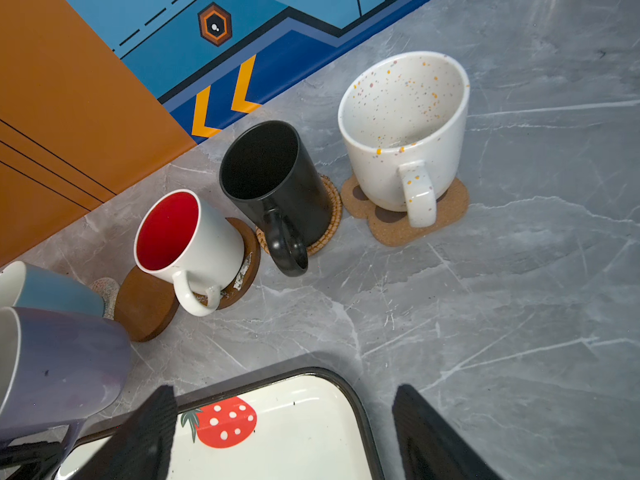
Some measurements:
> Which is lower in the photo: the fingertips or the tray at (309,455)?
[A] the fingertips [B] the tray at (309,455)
[B]
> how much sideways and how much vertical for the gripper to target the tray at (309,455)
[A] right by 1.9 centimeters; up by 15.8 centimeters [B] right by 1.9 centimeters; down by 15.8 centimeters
[B]
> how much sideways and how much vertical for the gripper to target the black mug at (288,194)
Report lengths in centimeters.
right by 0.2 centimeters; up by 1.6 centimeters
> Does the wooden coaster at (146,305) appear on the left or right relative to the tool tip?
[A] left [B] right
[A]
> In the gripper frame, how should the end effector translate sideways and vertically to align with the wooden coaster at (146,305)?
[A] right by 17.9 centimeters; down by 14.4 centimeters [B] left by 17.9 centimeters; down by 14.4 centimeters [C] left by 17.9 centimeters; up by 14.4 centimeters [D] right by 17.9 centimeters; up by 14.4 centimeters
[B]
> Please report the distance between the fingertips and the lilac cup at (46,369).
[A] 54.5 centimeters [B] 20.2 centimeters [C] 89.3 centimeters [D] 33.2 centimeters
[B]
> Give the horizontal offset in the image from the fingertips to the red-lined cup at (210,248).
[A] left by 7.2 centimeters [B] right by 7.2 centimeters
[A]
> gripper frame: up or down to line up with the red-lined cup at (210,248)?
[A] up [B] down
[B]
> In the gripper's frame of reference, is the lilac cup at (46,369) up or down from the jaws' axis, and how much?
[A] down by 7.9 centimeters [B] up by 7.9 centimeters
[A]
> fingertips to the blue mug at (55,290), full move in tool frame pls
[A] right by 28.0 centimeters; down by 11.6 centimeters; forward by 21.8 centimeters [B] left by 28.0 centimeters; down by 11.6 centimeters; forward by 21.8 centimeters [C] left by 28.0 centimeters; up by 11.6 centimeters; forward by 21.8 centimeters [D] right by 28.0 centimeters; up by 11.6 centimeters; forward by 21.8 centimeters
[B]
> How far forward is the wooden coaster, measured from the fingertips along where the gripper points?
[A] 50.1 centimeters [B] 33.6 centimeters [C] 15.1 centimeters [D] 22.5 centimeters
[D]
